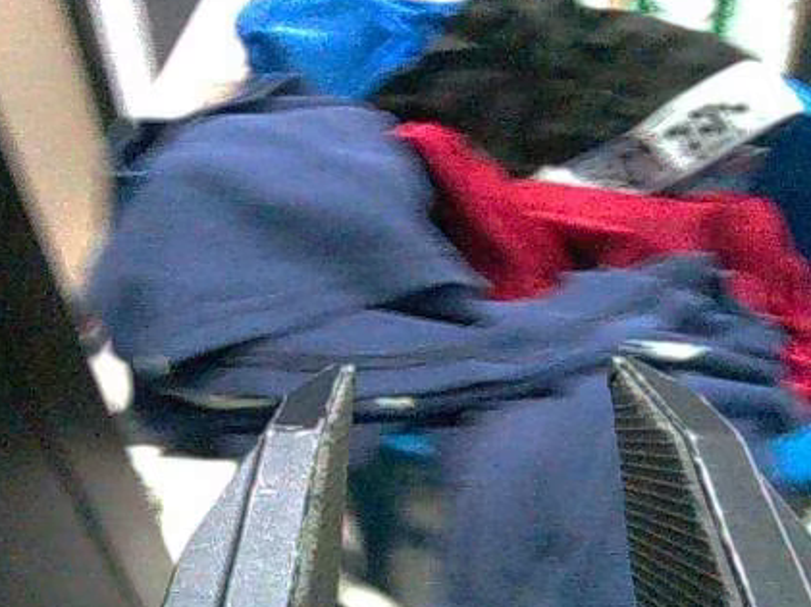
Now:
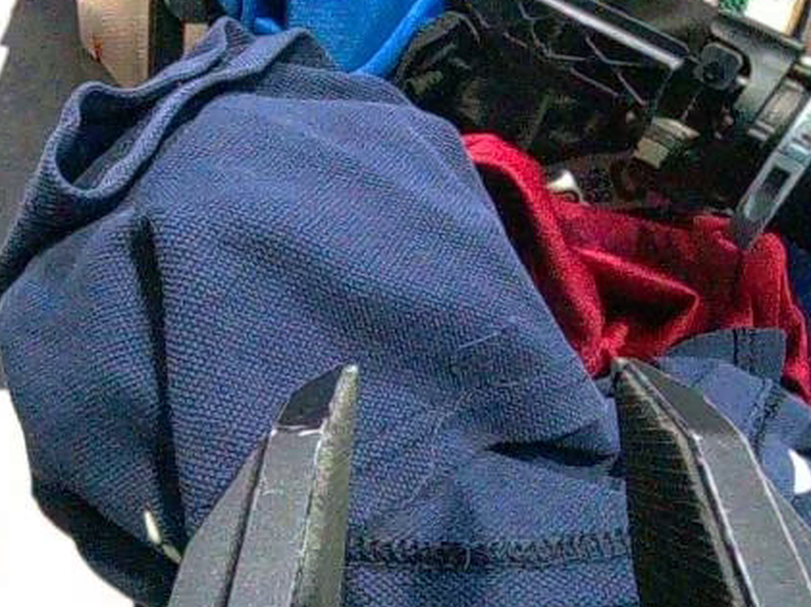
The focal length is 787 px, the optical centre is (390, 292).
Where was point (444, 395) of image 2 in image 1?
[341, 273]
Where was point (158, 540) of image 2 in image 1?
[163, 369]
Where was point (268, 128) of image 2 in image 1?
[248, 127]
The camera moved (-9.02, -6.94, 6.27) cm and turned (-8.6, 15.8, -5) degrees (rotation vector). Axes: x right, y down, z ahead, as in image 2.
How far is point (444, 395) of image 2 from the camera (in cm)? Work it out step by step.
Match in image 1: (341, 273)
Lens distortion: small
Corrected for the turn = (341, 273) rotated by (8.6, -15.8, 5) degrees = (118, 134)
Parallax in x = 118 − 444 = -326 px
Pixels from centre = 118 − 390 = -272 px
Depth = (focal length × move right − pixels from centre × move ahead) ÷ parallax = (787 × (-9.02) − (-272) × 6.27) ÷ (-326) = (-7098.74 − (-1705.44)) ÷ (-326) = -5393.3 ÷ (-326) = 16.5 cm
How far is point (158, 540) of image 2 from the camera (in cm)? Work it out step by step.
Match in image 1: (163, 369)
Lens distortion: small
Corrected for the turn = (163, 369) rotated by (8.6, -15.8, 5) degrees = (-101, 219)
Parallax in y = 219 − 540 = -321 px
Pixels from centre = 219 − 292 = -73 px
Depth = (focal length × move down − pixels from centre × move ahead) ÷ parallax = (787 × (-6.94) − (-73) × 6.27) ÷ (-321) = (-5461.78 − (-457.71)) ÷ (-321) = -5004.07 ÷ (-321) = 15.6 cm
